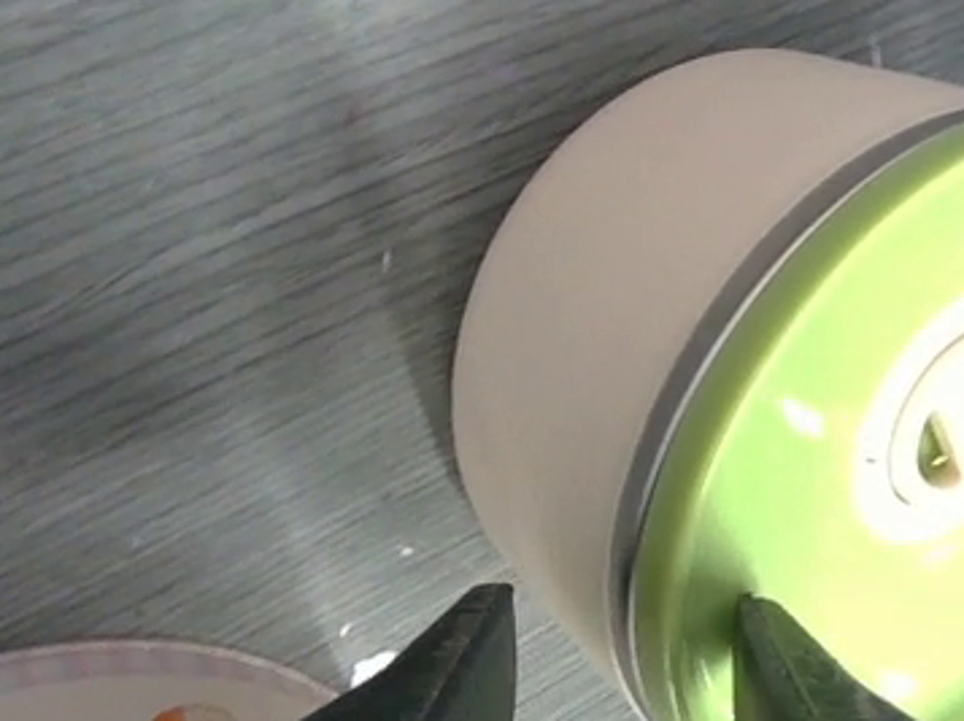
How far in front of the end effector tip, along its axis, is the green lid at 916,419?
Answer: 2.2 centimeters
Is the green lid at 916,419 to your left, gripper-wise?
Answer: no
